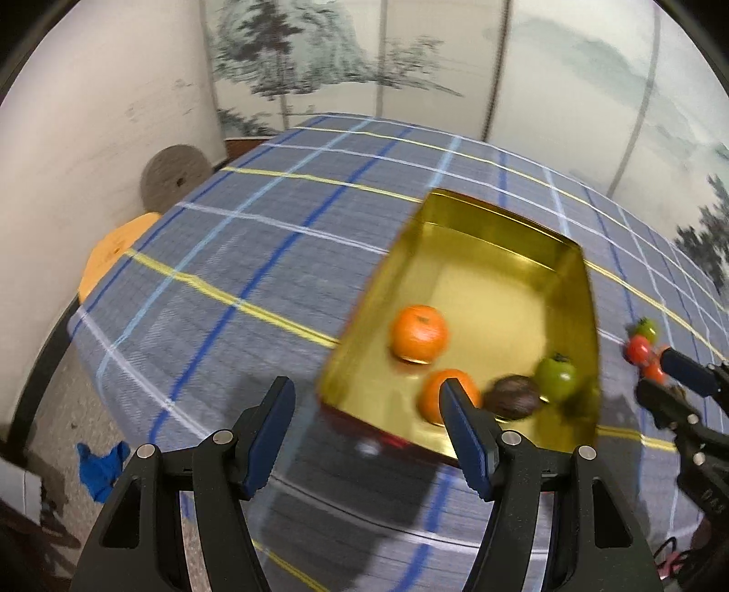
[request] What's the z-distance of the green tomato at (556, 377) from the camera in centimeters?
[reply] ~16.0 centimeters
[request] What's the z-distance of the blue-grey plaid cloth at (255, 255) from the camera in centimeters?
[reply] ~26.6 centimeters
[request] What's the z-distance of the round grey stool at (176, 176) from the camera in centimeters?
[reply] ~111.6 centimeters
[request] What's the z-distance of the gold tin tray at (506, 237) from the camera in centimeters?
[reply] ~26.4 centimeters
